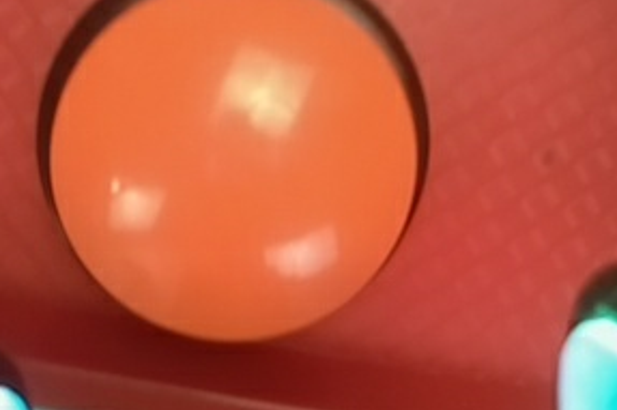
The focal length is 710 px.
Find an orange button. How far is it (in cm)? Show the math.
Position in the image: (237, 136)
Edge pixels: (46, 148), (422, 148)
Apparent span = 422 - 46 = 376 px
Physical span ≈ 7.3 cm
Depth = focal length · physical span / apparent span = 710 · 7.3 / 376 = 13.8 cm
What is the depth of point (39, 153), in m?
0.148
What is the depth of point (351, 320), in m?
0.175
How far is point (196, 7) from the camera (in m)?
0.133
